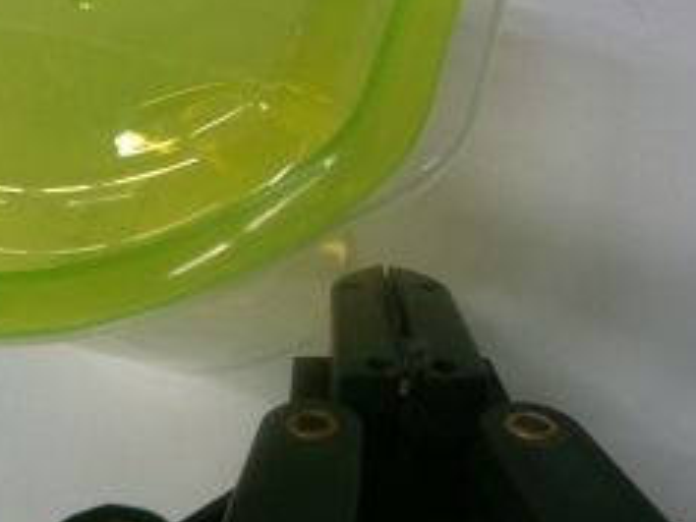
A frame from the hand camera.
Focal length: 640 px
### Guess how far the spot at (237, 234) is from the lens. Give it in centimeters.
11.0

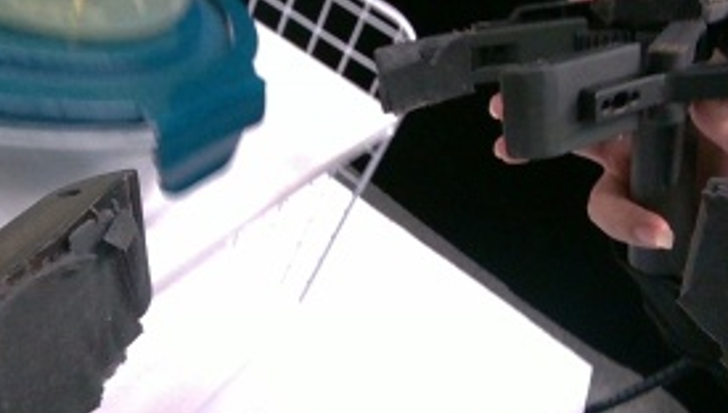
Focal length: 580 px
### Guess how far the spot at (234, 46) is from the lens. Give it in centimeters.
18.9

